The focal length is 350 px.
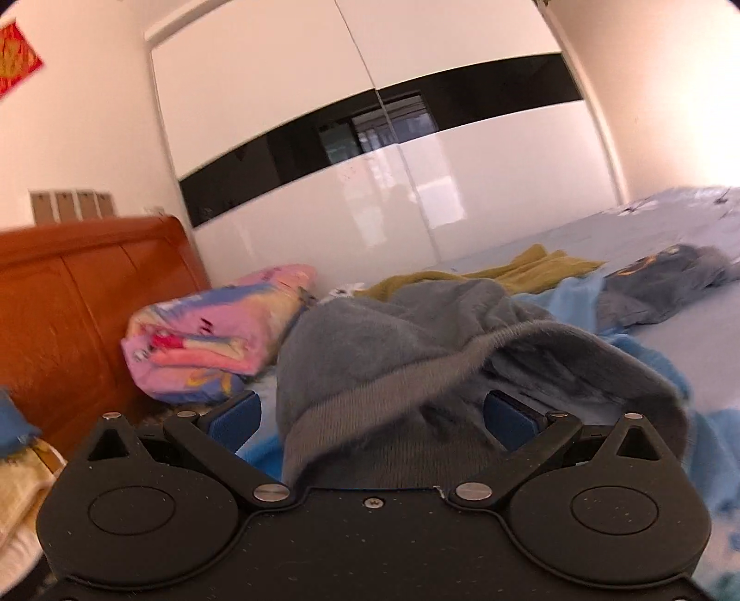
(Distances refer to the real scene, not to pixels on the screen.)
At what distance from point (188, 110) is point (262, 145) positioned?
20.69 inches

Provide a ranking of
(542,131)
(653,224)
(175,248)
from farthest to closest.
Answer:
(542,131), (175,248), (653,224)

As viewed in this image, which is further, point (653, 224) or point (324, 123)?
point (324, 123)

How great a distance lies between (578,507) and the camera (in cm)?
4.9

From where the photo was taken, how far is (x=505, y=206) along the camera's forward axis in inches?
56.63

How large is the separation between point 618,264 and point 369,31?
153.2 cm

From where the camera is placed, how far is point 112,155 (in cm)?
103.5

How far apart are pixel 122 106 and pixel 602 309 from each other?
1919 millimetres

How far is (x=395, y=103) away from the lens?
4.446ft

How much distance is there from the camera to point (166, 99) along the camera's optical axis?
1.370 meters

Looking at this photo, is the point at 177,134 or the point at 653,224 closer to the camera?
the point at 653,224

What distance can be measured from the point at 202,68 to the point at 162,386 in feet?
5.342

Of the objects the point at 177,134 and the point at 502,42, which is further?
the point at 177,134

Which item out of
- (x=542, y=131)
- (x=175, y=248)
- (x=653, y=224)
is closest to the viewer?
(x=653, y=224)

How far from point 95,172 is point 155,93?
0.836 metres

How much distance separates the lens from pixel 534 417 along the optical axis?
100mm

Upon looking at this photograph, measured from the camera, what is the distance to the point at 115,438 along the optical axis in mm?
72

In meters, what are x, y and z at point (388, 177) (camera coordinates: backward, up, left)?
(-1.431, 0.569, -0.054)

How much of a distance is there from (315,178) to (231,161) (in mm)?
442

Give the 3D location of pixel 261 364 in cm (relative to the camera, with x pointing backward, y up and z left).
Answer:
(-77.6, -13.3, 27.0)

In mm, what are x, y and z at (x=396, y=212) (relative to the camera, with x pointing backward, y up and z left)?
(-1465, 416, -90)

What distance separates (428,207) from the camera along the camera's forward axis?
146.0 cm

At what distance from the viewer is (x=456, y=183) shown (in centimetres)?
142.8
